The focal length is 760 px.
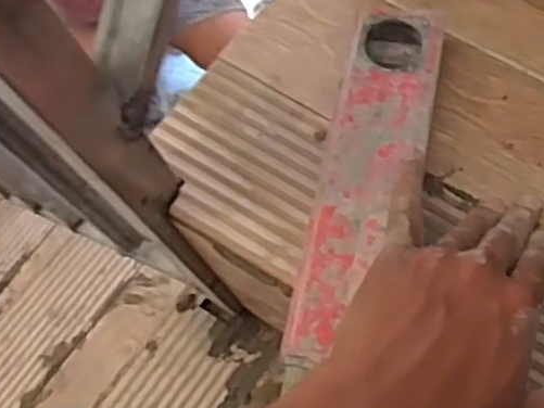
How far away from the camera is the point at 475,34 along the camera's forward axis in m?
0.488

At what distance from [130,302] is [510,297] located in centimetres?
71.4

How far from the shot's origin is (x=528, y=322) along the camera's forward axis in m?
0.335

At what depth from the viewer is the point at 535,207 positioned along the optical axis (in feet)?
1.397

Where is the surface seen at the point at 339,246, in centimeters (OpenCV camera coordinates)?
(3.8, 2.4, 42.2)

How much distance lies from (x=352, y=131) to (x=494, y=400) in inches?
7.29

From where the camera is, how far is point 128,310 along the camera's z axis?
99.2 centimetres

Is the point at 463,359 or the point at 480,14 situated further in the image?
the point at 480,14

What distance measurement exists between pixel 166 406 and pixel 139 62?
0.382 m

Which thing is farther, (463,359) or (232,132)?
(232,132)

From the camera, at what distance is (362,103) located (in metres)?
0.453

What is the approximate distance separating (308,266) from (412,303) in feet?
0.297

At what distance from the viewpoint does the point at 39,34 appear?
0.324 m

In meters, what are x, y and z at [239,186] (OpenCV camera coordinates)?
(-0.017, -0.011, 0.477)

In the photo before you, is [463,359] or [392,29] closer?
[463,359]

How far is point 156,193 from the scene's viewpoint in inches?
18.45

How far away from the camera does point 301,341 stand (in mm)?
405

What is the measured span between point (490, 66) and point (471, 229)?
13.2cm

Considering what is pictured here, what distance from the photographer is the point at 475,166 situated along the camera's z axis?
44.9cm

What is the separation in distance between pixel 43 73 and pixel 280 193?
167 millimetres

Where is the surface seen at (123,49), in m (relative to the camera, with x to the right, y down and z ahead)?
(-0.069, -0.077, 0.397)
